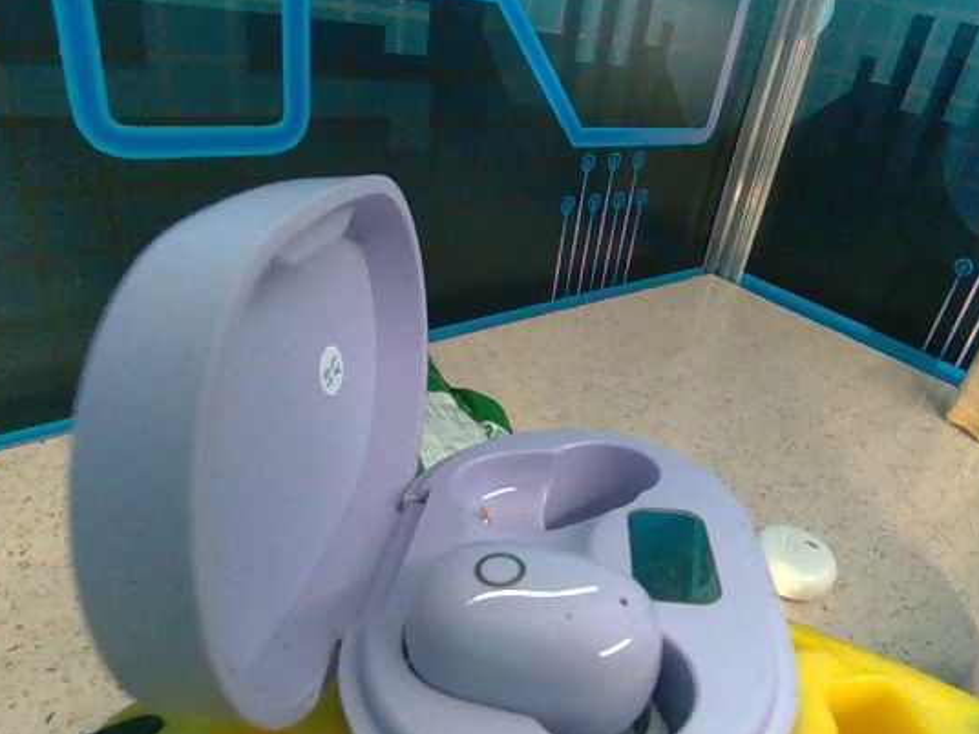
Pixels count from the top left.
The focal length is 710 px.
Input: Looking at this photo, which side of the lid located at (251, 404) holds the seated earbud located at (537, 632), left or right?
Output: right
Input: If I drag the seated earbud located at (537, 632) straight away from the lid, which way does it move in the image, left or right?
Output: right
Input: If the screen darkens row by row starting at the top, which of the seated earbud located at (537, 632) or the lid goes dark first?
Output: the lid
